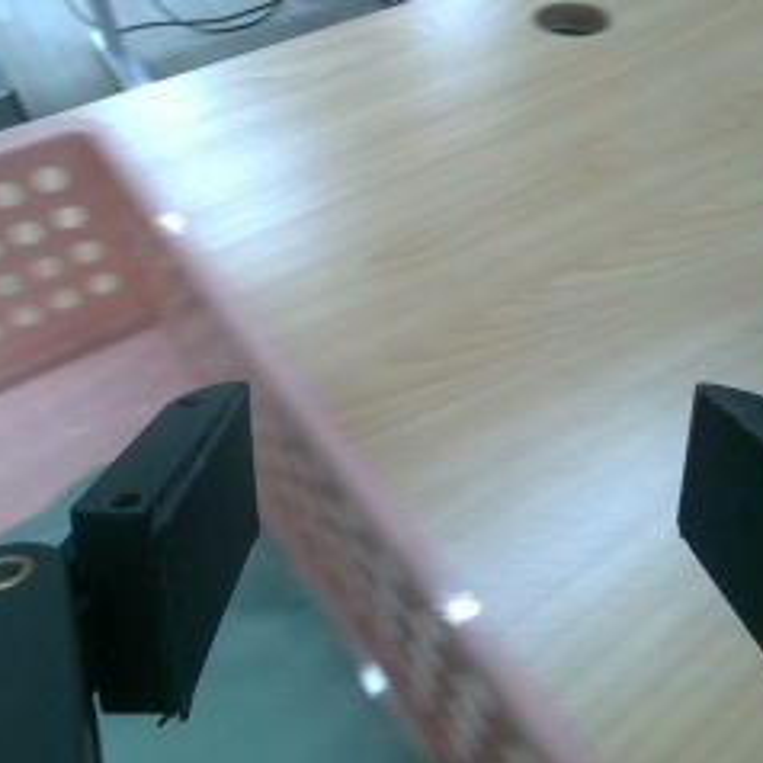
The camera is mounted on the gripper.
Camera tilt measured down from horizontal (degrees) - 51 degrees
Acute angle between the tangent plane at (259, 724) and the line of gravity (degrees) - 87 degrees
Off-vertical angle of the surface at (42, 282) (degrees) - 5 degrees
